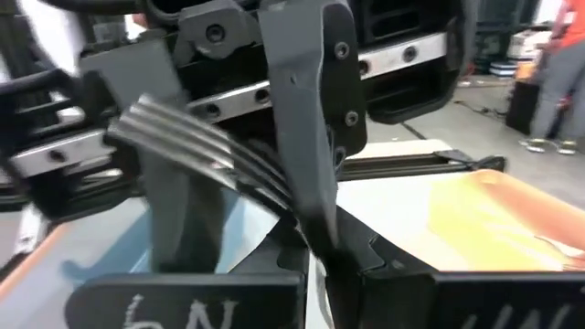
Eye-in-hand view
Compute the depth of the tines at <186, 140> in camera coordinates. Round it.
3 inches.
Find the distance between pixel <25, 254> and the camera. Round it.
16 inches.
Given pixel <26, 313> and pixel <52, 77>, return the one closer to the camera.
Pixel <52, 77>.
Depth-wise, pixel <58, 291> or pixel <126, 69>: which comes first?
Pixel <126, 69>.
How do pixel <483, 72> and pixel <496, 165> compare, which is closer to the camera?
Pixel <496, 165>.
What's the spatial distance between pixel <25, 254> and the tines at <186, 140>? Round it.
19 inches.
